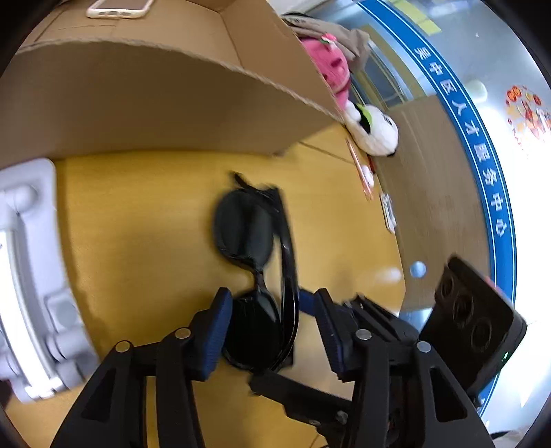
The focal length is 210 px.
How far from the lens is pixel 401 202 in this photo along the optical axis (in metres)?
0.580

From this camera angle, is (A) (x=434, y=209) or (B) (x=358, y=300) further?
(A) (x=434, y=209)

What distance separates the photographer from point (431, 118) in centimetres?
44.4

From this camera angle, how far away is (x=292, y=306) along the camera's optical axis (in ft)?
0.436

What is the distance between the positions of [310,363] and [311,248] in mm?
116

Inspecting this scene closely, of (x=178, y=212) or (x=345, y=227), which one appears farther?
(x=345, y=227)

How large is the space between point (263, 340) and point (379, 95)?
784 mm

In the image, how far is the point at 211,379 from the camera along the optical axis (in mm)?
105

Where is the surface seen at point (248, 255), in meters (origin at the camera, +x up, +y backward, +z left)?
(-0.011, -0.136, 0.016)

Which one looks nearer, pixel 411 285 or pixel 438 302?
pixel 438 302

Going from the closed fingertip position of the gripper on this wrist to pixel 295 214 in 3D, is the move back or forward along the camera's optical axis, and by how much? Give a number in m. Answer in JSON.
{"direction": "forward", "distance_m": 0.078}

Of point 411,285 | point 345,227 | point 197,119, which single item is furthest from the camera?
point 411,285

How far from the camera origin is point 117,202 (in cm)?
9.0

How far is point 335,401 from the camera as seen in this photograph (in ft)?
0.242

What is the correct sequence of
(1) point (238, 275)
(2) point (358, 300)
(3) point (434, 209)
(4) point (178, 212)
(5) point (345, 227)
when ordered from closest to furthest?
(4) point (178, 212), (1) point (238, 275), (2) point (358, 300), (5) point (345, 227), (3) point (434, 209)

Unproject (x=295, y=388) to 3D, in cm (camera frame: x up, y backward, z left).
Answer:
(-7.0, -8.0, -1.1)

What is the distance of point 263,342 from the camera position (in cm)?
12.5

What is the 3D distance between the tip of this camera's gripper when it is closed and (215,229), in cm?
5.4

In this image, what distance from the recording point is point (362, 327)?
140 mm

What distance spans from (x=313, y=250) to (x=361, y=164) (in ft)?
1.217

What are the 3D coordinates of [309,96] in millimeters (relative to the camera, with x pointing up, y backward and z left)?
(128, -159, -34)

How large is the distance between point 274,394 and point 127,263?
0.098 meters

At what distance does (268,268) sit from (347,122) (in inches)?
17.94

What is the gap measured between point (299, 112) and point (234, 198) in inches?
2.79

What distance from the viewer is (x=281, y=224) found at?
5.75 inches

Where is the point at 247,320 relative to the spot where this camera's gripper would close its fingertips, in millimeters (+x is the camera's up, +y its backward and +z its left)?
(-17, 6, 16)

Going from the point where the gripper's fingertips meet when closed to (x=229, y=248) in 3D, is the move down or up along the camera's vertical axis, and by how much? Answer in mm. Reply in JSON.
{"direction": "up", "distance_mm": 28}
